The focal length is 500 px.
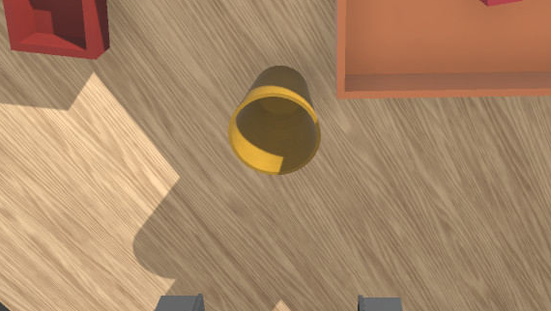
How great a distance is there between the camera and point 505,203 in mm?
526

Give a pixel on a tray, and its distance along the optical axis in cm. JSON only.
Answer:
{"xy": [472, 43], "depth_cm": 44.0}

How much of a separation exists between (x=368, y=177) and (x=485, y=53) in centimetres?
16.7

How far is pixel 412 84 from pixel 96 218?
1.209 feet

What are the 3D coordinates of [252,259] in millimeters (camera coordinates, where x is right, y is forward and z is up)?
(-25, 586, -119)

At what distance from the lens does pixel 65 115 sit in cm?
50.8

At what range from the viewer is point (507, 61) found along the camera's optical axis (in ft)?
1.46

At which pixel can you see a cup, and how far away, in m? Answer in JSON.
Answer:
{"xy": [275, 124], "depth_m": 0.474}

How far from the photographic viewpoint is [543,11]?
0.42 metres

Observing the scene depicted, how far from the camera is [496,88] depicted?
419mm

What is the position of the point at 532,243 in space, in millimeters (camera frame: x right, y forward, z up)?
(287, 551, -99)

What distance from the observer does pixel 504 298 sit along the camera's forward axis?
1.950 feet

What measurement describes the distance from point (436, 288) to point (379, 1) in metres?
0.35

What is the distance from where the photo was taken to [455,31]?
43.6 centimetres

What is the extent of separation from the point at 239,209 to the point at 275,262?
84mm

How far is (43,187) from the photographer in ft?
1.82
